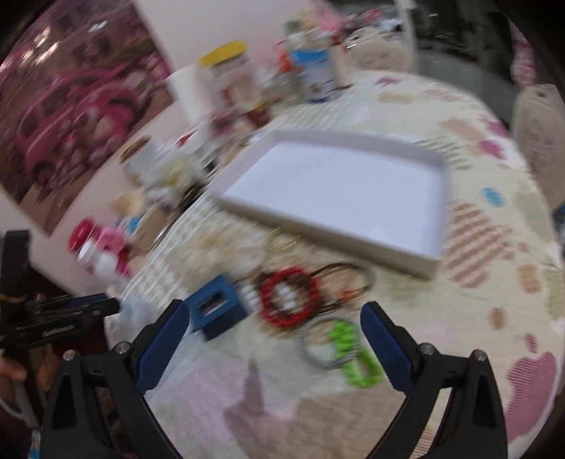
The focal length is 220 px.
What's the range from the camera to point (255, 363)? Write numbers in words.
One hundred ninety-four millimetres

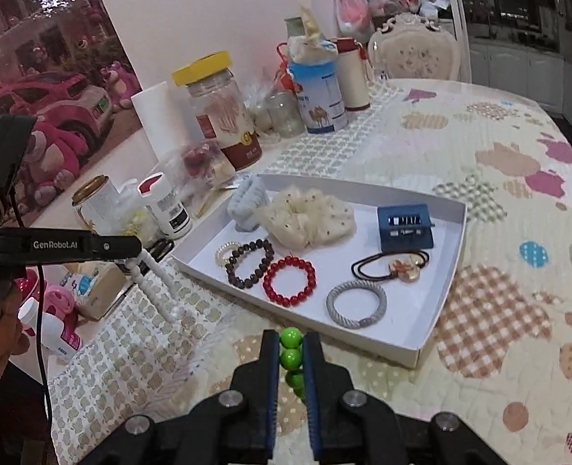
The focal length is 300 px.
What's the range from the camera to point (153, 146)? Write numbers in words.
Five hundred seventy-seven millimetres

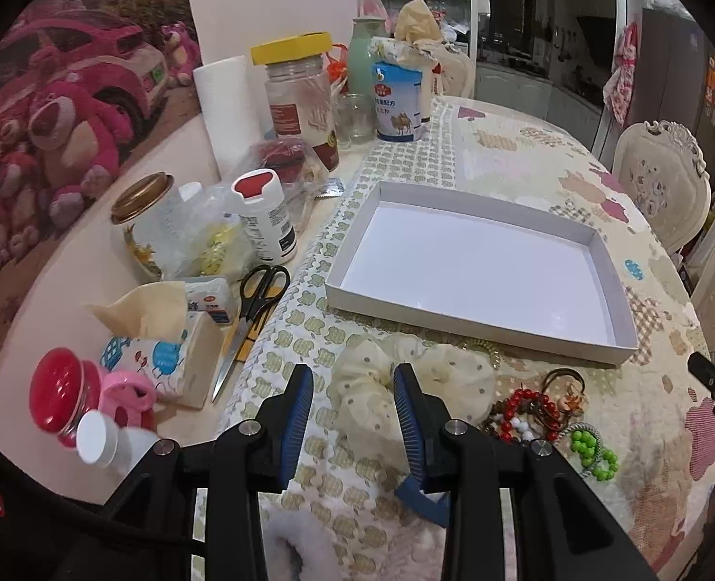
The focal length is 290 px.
What's the range from the camera to point (163, 434)? Write numbers in words.
Two hundred seventeen millimetres

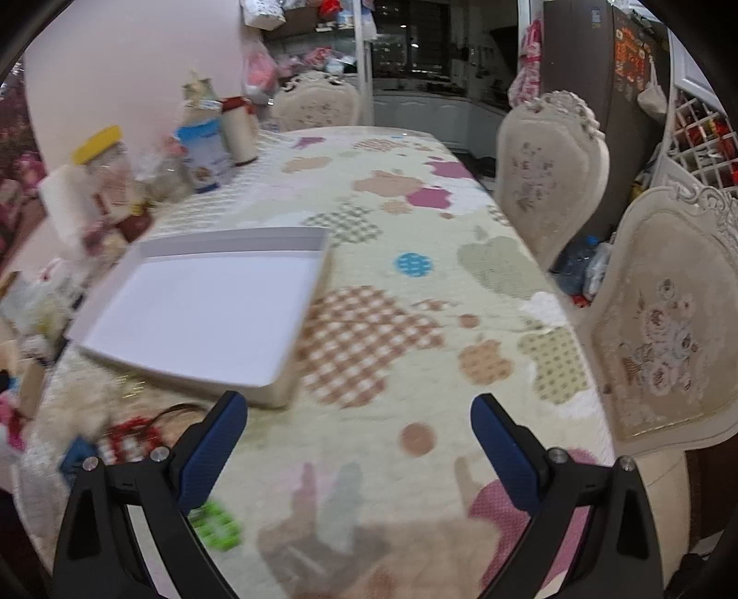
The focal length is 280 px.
What's the range from the camera to point (403, 230)? Write numbers in words.
Three hundred sixty millimetres

